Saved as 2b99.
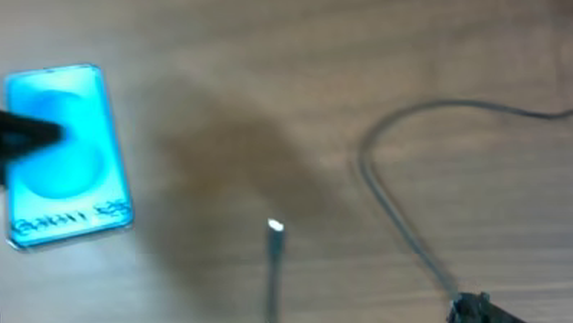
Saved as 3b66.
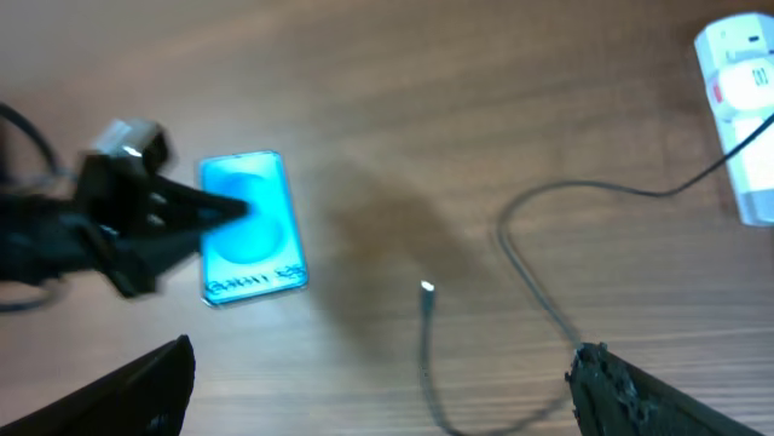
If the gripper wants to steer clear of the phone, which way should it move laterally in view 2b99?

right

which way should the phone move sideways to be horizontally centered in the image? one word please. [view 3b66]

right

